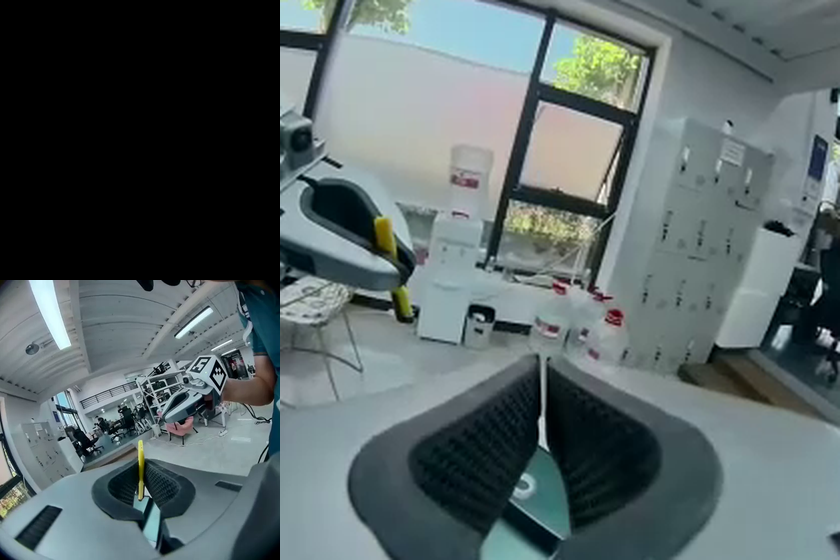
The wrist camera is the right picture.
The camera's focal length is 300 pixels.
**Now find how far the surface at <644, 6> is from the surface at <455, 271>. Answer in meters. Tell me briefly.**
roughly 3.29 metres

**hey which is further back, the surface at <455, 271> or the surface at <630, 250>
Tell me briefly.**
That's the surface at <630, 250>.

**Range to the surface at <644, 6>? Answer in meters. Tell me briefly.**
Close to 2.27 metres.

